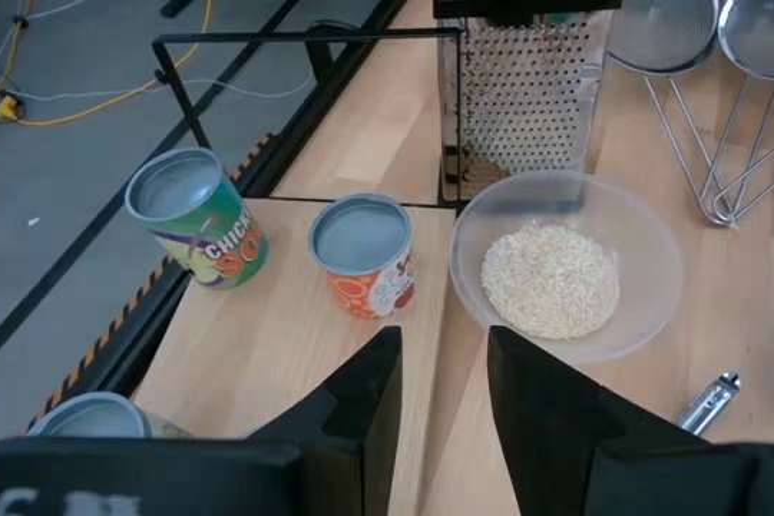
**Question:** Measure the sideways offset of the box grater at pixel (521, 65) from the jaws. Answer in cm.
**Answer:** Roughly 6.9 cm right.

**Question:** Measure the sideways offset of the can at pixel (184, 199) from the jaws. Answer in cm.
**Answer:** Roughly 15.4 cm left.

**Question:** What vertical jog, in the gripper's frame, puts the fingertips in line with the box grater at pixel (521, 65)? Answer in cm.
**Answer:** Move 7.4 cm up.

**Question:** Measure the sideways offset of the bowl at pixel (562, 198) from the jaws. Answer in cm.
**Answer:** Roughly 12.2 cm right.

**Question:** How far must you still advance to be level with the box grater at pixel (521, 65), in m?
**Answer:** 0.235 m or so.

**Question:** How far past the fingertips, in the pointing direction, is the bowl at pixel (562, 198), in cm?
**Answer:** Approx. 27.7 cm.

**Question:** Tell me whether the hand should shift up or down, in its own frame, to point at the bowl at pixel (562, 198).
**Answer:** Move down.

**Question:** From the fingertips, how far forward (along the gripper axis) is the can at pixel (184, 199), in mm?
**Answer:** 205 mm forward.

